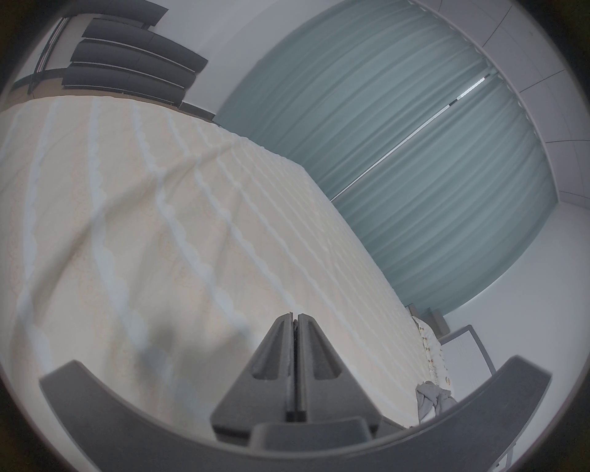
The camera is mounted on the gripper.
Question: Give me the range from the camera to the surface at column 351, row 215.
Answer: 50.4 in, roughly.

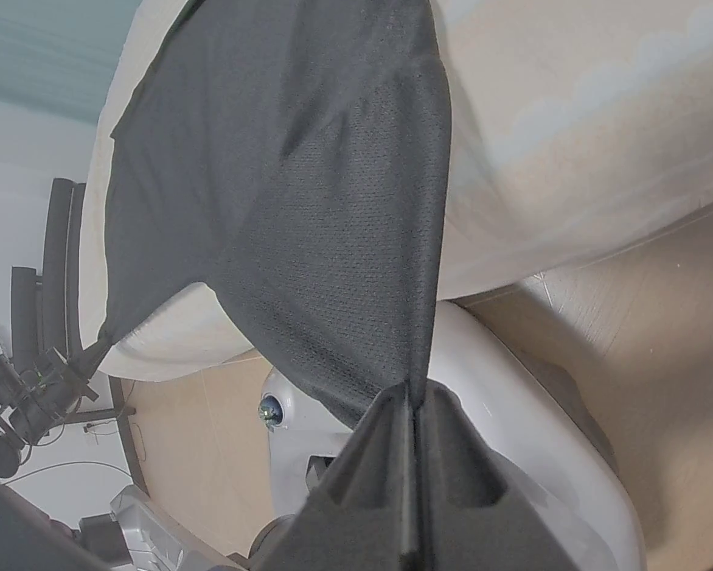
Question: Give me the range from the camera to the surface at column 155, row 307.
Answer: 12.7 in, roughly.

